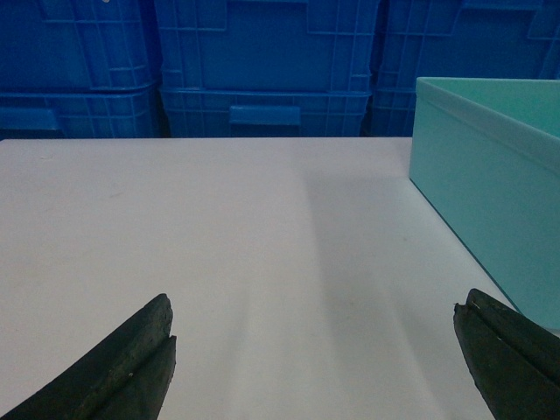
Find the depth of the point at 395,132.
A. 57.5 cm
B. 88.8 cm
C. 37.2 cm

A

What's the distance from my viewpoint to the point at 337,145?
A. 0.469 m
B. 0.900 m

A

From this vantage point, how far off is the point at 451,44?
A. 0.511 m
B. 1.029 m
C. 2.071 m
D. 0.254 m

A

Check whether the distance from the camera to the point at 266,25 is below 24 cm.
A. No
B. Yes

A

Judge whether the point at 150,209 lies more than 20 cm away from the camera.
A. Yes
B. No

A

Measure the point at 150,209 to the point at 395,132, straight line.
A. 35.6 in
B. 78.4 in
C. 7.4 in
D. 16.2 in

D

